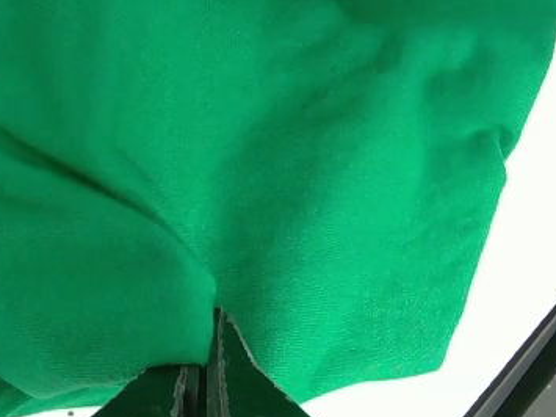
Q1. What depth would a depth sensor at the camera report for the spot at pixel 270,355 (cm)? Tell me briefly.
A1. Estimated at 15.6 centimetres.

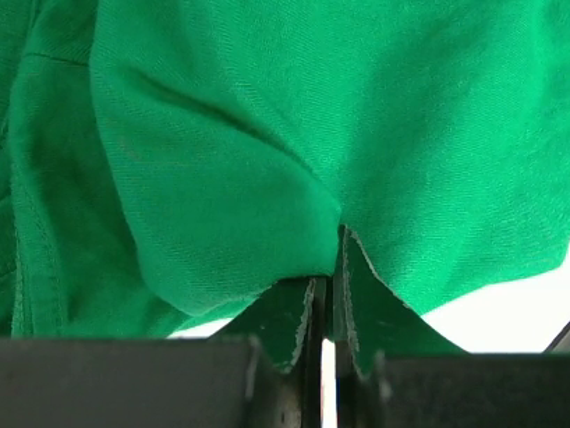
Q2. What depth would a depth sensor at the camera report for the spot at pixel 449,11 (cm)? Tell me briefly.
A2. Estimated at 15.0 centimetres.

